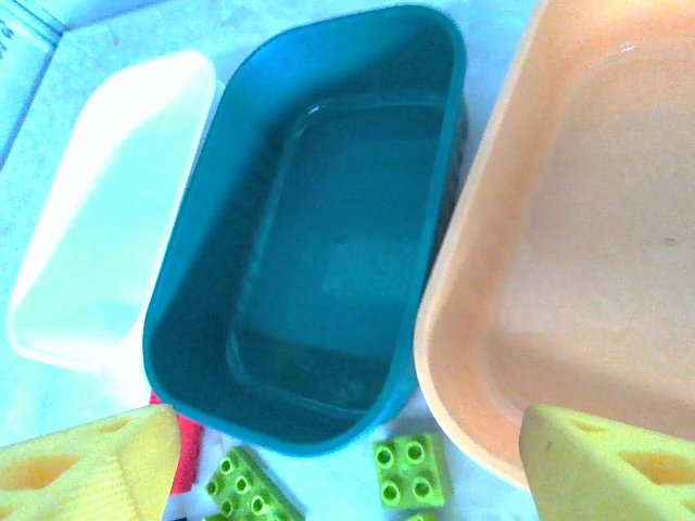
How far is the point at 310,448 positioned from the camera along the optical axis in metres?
0.18

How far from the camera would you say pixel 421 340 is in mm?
175

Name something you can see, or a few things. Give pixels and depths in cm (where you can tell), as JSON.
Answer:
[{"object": "green lego", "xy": [413, 469], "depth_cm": 20.5}, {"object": "red lego", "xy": [187, 450]}]

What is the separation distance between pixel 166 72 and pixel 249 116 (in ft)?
0.34

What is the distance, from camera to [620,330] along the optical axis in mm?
198

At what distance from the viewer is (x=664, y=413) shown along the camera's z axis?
0.597 feet

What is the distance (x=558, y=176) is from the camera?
0.23m

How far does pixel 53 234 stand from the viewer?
0.35 m

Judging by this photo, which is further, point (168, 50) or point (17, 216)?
point (17, 216)

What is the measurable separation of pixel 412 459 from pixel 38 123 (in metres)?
0.64

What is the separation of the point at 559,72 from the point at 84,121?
1.225ft

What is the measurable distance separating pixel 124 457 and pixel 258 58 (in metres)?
0.28

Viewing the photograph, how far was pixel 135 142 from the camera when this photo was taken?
407mm

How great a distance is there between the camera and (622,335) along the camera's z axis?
0.20 m

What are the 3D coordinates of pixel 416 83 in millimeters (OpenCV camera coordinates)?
(45, -121, 282)

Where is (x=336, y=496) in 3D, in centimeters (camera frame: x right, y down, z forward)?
(-0.7, 12.9, 23.7)

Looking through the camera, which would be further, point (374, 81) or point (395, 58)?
point (374, 81)

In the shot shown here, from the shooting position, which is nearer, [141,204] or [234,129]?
[234,129]
